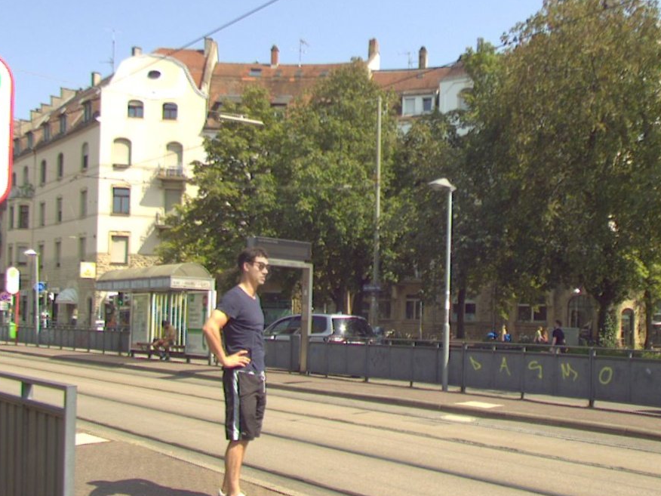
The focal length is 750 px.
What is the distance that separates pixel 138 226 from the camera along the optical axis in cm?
5567

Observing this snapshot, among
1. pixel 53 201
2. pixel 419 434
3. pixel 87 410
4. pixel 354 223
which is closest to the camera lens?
pixel 419 434

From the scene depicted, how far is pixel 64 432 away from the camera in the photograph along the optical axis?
11563 millimetres

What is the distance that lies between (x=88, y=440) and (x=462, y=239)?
1699 cm

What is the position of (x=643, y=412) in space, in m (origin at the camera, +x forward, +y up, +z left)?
(11.43, -2.51, -4.93)

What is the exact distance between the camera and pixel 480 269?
81.4 feet

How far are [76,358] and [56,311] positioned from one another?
2973 cm

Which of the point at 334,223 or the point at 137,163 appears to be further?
the point at 137,163

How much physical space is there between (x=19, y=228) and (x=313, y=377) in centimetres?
5508

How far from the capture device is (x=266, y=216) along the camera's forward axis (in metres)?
34.0

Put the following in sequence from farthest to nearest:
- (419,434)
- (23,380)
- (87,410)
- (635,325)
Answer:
1. (635,325)
2. (23,380)
3. (87,410)
4. (419,434)

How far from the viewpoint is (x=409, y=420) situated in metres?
12.8

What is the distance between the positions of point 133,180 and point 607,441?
164 ft

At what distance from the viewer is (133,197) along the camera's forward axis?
5583 cm

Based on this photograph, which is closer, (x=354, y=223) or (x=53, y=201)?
(x=354, y=223)

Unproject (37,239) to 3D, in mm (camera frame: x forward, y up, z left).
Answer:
(64774, 555, 24381)

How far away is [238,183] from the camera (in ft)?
133

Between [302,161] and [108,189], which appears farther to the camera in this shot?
[108,189]

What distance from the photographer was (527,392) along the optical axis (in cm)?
1322

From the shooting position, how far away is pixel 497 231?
24.0 m

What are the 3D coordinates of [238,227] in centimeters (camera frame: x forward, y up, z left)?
(3982, 98, 477)

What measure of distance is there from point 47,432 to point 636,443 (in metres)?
8.37

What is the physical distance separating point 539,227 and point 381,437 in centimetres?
1452
